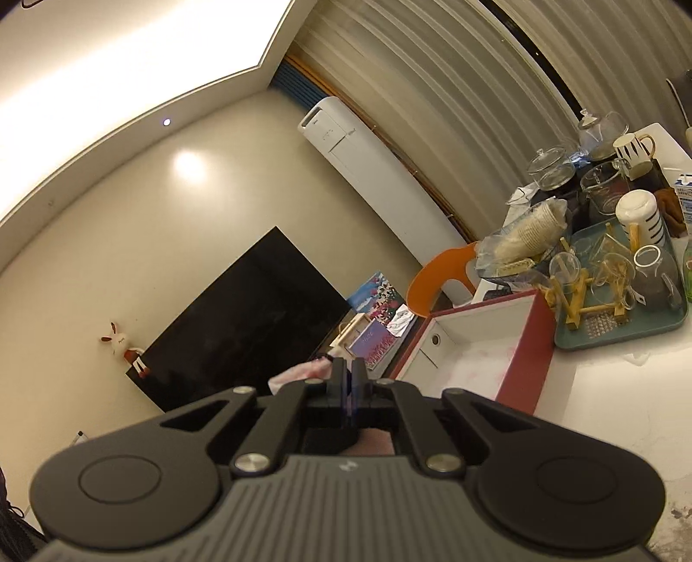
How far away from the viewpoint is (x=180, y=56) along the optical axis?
3.892ft

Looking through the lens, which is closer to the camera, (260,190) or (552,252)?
(552,252)

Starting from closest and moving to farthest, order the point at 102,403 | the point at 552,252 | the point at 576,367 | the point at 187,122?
the point at 576,367, the point at 552,252, the point at 102,403, the point at 187,122

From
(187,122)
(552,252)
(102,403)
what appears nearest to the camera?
(552,252)

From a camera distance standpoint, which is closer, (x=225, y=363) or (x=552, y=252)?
(x=552, y=252)

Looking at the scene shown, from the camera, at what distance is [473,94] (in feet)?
5.440

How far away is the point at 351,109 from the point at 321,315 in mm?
1513

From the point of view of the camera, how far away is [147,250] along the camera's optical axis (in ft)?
5.038

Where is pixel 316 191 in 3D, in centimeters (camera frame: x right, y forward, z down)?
(-23.7, 214.1, -74.7)

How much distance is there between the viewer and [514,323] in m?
0.521

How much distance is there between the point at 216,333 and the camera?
5.182ft

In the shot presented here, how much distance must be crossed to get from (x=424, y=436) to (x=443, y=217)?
7.353 ft

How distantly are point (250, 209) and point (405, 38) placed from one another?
1.539m

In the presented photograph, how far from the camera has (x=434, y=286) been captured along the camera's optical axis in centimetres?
125.3

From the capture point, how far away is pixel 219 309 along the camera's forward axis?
1.611 meters

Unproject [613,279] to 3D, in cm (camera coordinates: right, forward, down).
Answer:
(37.6, 35.3, -3.0)

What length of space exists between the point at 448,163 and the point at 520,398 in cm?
200.3

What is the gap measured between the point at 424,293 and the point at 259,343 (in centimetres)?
93.0

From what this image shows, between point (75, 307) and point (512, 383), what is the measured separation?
1905mm

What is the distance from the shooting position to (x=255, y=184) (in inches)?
76.33

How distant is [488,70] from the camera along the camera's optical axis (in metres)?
1.512

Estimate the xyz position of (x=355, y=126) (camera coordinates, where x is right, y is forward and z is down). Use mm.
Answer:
(29, 1867, -1112)

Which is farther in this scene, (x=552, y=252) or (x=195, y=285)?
(x=195, y=285)
